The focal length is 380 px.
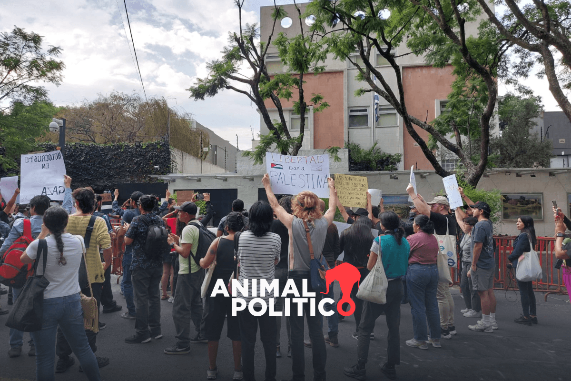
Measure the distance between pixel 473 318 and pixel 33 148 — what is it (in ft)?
62.5

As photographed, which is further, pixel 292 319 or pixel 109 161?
pixel 109 161

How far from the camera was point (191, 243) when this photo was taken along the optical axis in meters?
4.62

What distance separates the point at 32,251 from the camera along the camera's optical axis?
3316 mm

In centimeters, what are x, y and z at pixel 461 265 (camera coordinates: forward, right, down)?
(848, 388, 166)

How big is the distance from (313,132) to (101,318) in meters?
17.3

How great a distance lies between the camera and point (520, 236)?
622 cm

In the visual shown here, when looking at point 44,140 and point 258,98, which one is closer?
point 258,98

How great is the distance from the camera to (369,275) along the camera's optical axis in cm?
424

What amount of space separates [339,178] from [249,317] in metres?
2.37

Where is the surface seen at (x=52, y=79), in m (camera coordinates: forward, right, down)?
(15.95, -9.68, -4.61)

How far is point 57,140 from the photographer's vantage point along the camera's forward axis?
2827 centimetres

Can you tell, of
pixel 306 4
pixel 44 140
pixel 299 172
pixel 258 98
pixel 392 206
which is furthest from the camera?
pixel 44 140

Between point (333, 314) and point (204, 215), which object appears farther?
point (204, 215)

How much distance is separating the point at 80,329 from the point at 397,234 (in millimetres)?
3352

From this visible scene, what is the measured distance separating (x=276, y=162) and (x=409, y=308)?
3.83 meters

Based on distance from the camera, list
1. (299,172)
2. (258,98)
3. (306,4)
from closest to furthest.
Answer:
(299,172), (258,98), (306,4)

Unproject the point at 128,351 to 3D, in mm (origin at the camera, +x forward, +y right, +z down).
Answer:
(4801, -1957, 2005)

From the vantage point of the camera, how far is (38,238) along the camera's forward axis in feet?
11.4

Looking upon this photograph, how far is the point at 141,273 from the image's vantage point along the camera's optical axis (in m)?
4.87

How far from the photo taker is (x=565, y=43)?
9172mm

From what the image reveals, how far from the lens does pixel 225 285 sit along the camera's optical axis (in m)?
4.23

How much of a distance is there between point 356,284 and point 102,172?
718 inches
